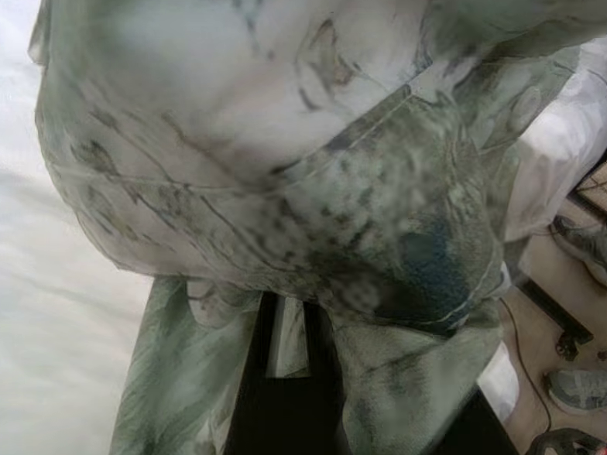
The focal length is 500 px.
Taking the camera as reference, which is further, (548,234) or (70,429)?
(548,234)

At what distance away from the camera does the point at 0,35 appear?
0.543 meters

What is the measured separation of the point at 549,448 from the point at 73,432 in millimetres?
443

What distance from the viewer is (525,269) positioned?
1.634m

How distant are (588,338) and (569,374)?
0.145 m

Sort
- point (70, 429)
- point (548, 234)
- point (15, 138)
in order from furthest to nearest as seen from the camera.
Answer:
point (548, 234) > point (15, 138) > point (70, 429)

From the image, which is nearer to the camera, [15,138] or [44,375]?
[44,375]

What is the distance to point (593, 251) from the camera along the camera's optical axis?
1762 millimetres

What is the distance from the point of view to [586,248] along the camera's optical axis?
69.74 inches

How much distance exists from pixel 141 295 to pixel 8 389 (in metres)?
0.121

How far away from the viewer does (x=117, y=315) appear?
0.404 metres

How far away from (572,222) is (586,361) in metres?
0.543

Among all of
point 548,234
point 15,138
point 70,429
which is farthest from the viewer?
point 548,234

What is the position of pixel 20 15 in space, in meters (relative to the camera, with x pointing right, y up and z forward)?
(-0.331, 0.248, 0.573)

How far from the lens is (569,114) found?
997mm

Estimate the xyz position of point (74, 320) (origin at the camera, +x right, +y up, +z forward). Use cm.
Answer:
(-18.7, -7.6, 39.4)

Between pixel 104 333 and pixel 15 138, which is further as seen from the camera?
pixel 15 138

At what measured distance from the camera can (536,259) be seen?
66.68 inches

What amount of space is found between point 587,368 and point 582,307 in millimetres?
252

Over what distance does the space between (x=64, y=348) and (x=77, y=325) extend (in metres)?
0.021

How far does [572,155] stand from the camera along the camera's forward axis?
38.30 inches

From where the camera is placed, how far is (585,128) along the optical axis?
100.2 centimetres

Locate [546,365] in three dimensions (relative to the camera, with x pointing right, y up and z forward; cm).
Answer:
(67.9, -38.8, 139.5)
